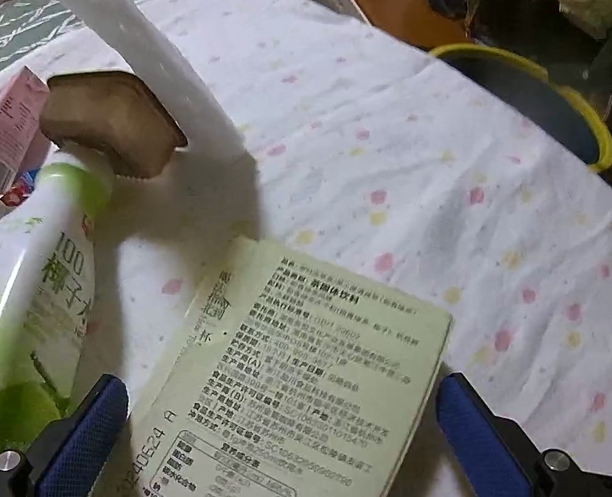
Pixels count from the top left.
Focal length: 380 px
**Question:** The white dotted cloth at pixel (467, 215) is how far from the camera? Round it. Use a full sentence.
**Answer:** The distance from the camera to the white dotted cloth at pixel (467, 215) is 7 in.

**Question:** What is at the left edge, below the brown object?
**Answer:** It is a white and green bottle with Chinese writing on it.

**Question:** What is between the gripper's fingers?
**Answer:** A pale green box covered in printed Chinese text is between the fingers.

**Question:** How far away from the viewer does the bin at pixel (585, 116) sit? Round it. Use a full sentence.
**Answer:** The distance from the camera to the bin at pixel (585, 116) is 14 in.

**Question:** How far is the bin at pixel (585, 116) to the white dotted cloth at pixel (467, 215)? Round it. Use a full sentence.
**Answer:** Taking depth into account, the bin at pixel (585, 116) and the white dotted cloth at pixel (467, 215) are 14 in apart.

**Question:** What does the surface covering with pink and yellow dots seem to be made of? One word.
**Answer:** Fabric

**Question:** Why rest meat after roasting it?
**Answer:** To help it keep its juices

